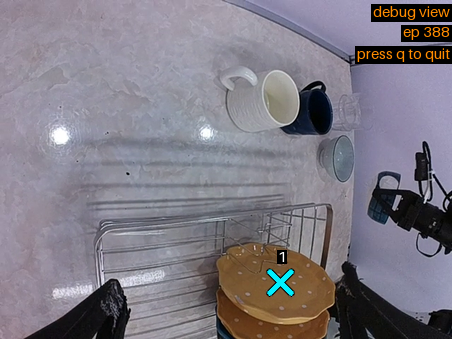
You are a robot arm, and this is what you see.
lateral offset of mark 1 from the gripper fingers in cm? 8.5 cm to the right
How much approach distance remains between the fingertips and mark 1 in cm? 18.7 cm
